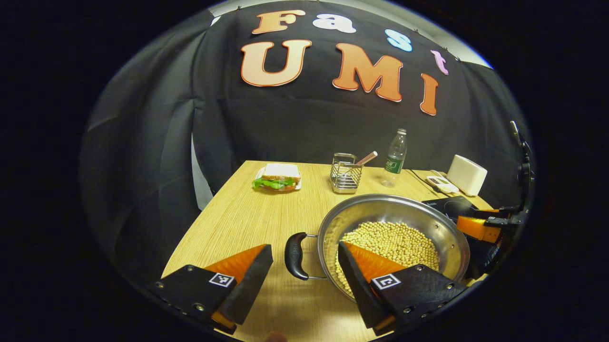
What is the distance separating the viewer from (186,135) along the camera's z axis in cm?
49.4

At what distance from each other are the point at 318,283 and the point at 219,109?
802mm

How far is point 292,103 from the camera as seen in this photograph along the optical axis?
0.604 m

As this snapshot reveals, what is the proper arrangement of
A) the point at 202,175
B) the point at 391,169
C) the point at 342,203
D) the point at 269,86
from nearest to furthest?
1. the point at 342,203
2. the point at 391,169
3. the point at 269,86
4. the point at 202,175

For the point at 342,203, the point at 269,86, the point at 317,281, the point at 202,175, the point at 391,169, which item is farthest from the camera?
the point at 202,175

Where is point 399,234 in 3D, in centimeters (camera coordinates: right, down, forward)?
(19.5, 14.1, 24.3)

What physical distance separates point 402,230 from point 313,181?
32.6 centimetres

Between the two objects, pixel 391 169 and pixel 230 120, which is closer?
pixel 391 169

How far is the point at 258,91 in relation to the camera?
0.562m

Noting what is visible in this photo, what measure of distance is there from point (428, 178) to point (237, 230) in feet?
2.501

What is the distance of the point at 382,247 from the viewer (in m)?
0.221

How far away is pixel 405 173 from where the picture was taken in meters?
0.615

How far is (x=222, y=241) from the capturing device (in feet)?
0.736

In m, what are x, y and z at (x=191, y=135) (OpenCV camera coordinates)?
(-0.524, -0.204, 0.550)

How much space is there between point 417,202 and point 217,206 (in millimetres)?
456

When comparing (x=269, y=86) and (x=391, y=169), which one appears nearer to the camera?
(x=391, y=169)

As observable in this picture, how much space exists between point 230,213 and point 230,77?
0.671 metres

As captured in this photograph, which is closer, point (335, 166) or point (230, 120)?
point (335, 166)

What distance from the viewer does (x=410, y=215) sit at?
259 millimetres

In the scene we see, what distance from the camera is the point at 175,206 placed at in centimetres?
47.5

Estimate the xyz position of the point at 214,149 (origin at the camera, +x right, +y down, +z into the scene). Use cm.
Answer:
(-44.3, -13.8, 65.6)

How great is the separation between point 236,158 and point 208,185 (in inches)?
9.71

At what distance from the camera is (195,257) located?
0.168 metres
